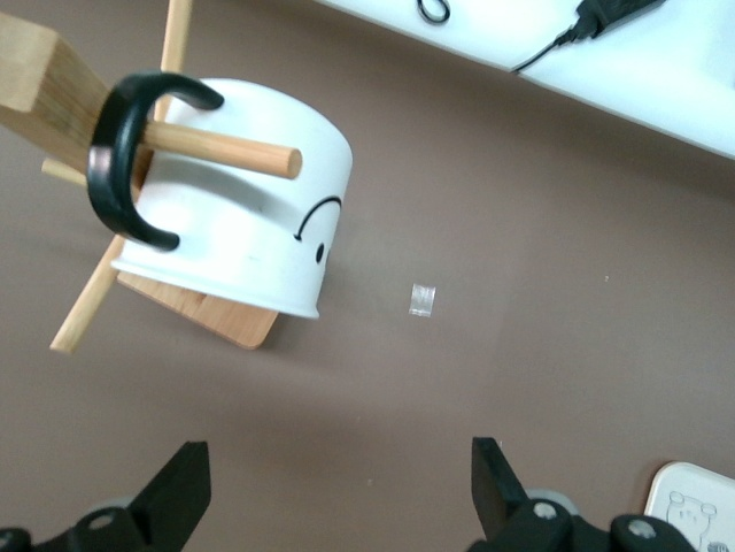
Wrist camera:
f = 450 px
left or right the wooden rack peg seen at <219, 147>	Left
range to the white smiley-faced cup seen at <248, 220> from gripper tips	9.5 cm
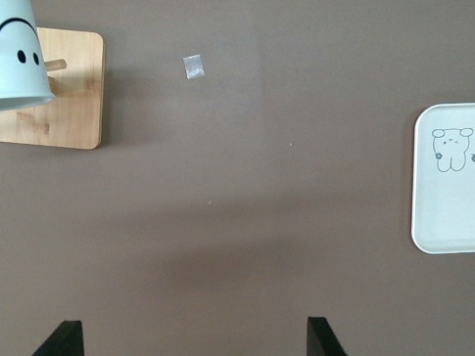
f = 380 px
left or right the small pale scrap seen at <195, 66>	Left
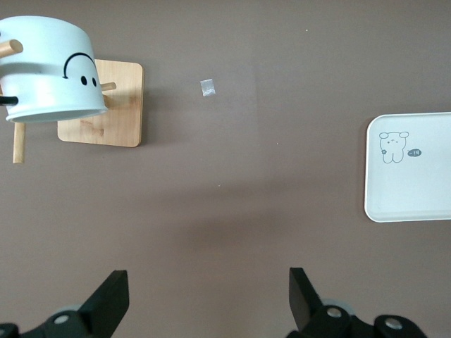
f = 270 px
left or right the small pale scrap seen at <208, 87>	Left
